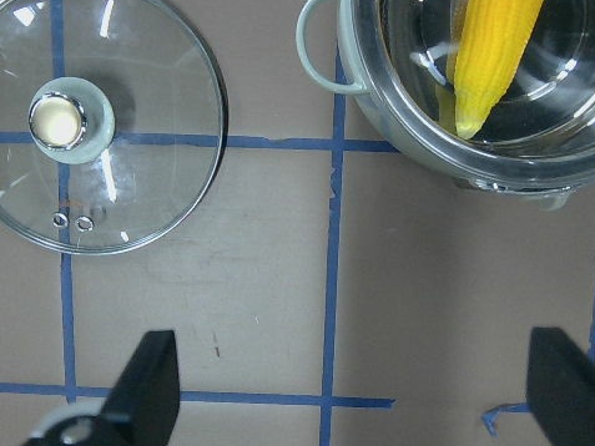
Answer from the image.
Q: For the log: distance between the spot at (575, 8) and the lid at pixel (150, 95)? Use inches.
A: 13.6 in
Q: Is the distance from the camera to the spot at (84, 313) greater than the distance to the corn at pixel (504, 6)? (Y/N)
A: Y
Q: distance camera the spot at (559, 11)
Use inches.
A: 17.1 in
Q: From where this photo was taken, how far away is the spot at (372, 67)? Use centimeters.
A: 35.3 cm
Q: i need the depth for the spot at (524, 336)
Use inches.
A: 20.7 in
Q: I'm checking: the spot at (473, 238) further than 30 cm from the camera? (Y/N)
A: Y
